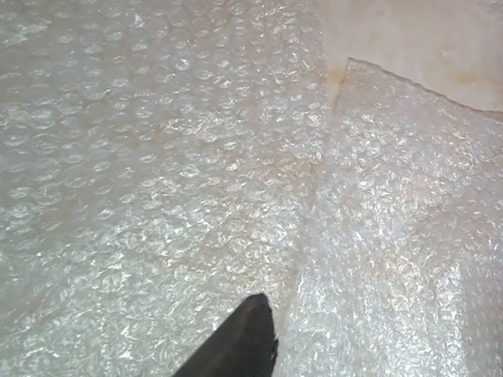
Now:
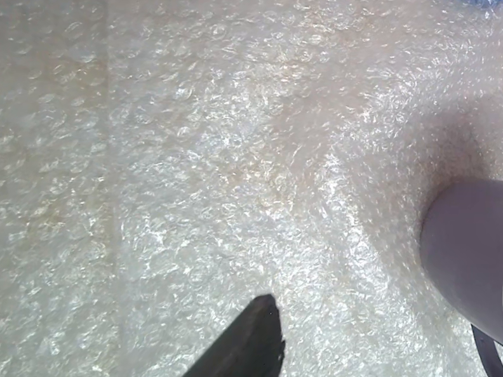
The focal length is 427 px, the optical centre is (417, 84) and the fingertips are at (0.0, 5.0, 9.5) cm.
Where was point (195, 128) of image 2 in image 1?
[364, 215]
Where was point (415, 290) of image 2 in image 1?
out of view
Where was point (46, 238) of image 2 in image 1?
[241, 293]
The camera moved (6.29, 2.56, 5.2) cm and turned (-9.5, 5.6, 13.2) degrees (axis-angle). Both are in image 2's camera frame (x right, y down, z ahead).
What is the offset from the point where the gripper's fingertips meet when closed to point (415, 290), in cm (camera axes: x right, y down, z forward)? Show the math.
In image 1: out of view, so can't triangulate
Depth by eye ≈ 28.3 cm
Right of the camera ≈ -0.1 cm
Down from the camera ≈ 12.8 cm
From the fingertips = (right, down, depth) − fingertips = (-0.1, 12.8, 28.3) − (0.0, 5.0, 9.5) = (-0.1, 7.8, 18.8) cm
If I closed now, would that point be between the fingertips? no
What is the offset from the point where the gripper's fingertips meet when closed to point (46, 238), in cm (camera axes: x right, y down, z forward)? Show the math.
In image 1: (241, 293)
Lens distortion: small
With the camera's turn undone = (241, 293) rotated by (9.5, -5.6, -13.2) degrees = (249, 255)
Shift in x = 249 − 46 = 203 px
Pixels from centre = 249 − 417 = -168 px
Depth = (focal length × move right − pixels from centre × move ahead) ÷ shift = (427 × 6.29 − (-168) × 5.2) ÷ 203 = (2685.83 − (-873.6)) ÷ 203 = 3559.43 ÷ 203 = 17.5 cm
Right of the camera ≈ -15.3 cm
Down from the camera ≈ 6.0 cm
From the fingertips = (right, down, depth) − fingertips = (-15.3, 6.0, 17.5) − (0.0, 5.0, 9.5) = (-15.3, 1.0, 8.0) cm
If I closed now, would that point be between the fingertips? no
